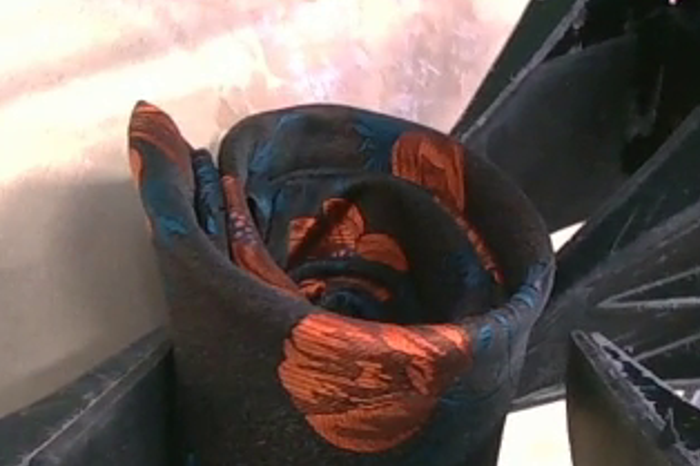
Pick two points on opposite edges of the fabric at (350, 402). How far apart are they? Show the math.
Real size ~ 4.7 cm
Edge pixels: (174, 413), (510, 393)
Size in pixels = sqrt((510 - 174)**2 + (413 - 393)**2) = 337 px
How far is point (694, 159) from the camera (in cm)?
14.9
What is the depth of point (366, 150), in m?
0.15
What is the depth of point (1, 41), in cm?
15.9
